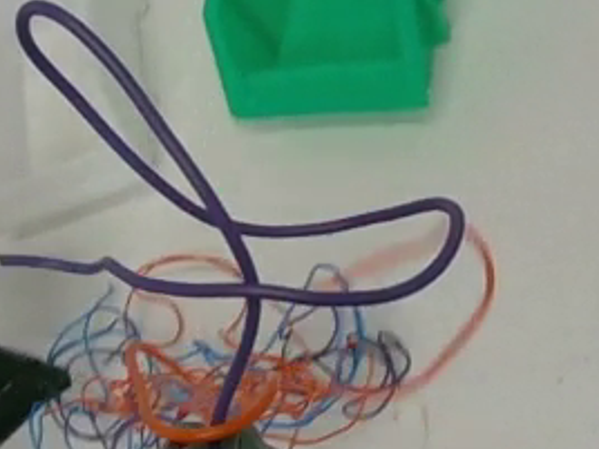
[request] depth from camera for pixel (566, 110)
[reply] 21.0 in
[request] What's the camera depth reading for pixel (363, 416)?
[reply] 20.3 in
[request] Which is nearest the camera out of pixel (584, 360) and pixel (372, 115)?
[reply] Pixel (584, 360)
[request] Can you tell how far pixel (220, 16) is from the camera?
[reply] 21.4 in
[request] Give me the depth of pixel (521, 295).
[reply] 20.0 in
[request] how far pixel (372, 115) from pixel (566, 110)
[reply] 4.3 in
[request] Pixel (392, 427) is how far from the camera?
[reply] 20.0 in
